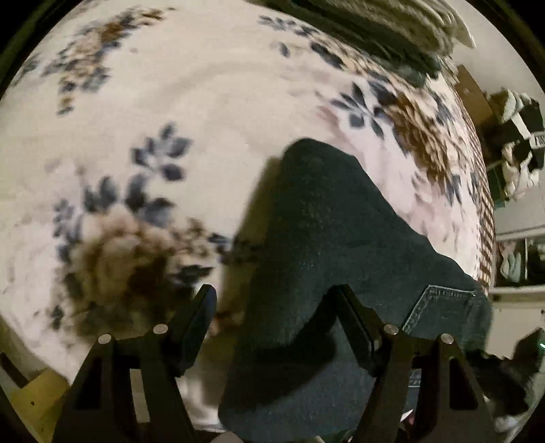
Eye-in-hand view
**Question:** quick q: point <211, 158> under 19 centimeters from the cam?
**Answer:** yes

**Question:** distance from camera to point <113, 305>? Reply in plain English.
**Answer:** That's 12.3 centimeters.

**Question:** What's the camera depth reading for point <230, 156>? Reply in plain English.
**Answer:** 15.5 centimeters from the camera.

**Question:** Let me know the depth of point <122, 197>. Reply in plain English.
**Answer:** Somewhere near 13.0 centimeters.

**Question:** How far do you reckon point <230, 156> is from point <211, 158>? Reply in plain English.
**Answer:** roughly 1.5 centimeters

**Question:** What distance is point <317, 196> from the camera at? Reply in plain English.
**Answer:** That's 13.3 centimeters.

**Question:** Camera distance of point <227, 154>? Reply in plain English.
**Answer:** Roughly 15.5 centimeters from the viewpoint.

**Question:** At what distance from the camera does point <296, 210> appear? Reply in plain English.
**Answer:** Approximately 13.1 centimeters.

